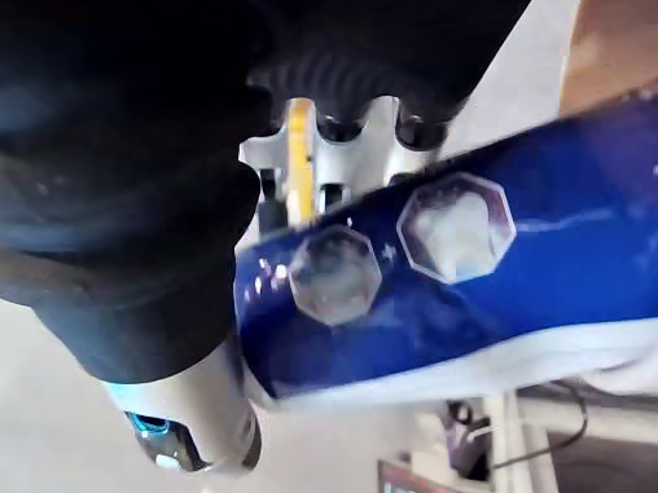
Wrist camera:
Prompt: What's the depth of the blue tube at (500,254) in this frame?
Response: It's 8.8cm away.

Prompt: Out of pixel (494,295) and pixel (453,413), which one is the farther away?
Response: That would be pixel (453,413).

Prompt: Would you say pixel (448,307) is behind pixel (320,135), depth-wise, from the camera's view? (Y/N)
Response: N.

Prompt: need distance pixel (448,307) to the blue tube at (500,254)
Response: Roughly 1.7cm in a straight line.

